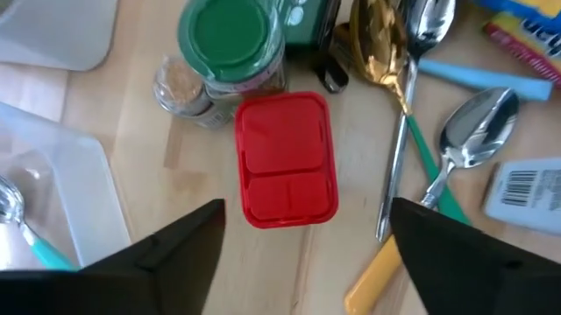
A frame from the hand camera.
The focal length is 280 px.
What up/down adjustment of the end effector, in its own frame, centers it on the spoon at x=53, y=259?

Move the gripper 3.4 in down.

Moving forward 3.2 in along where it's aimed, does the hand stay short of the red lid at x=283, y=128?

no

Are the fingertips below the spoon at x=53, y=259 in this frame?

No.

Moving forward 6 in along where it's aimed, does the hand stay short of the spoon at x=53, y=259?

no

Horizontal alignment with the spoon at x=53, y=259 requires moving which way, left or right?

Pretty sure it's left.

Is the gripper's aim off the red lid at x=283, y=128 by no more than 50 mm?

yes

